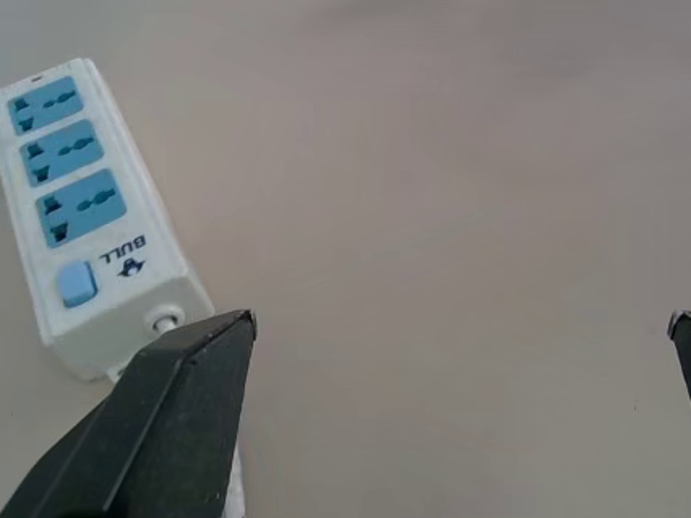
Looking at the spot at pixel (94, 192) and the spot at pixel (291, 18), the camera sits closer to the spot at pixel (94, 192).
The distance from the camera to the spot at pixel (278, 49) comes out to 37.4 centimeters.
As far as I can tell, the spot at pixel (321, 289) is 26.8 centimeters from the camera.
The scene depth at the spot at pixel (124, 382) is 7.5 centimeters.
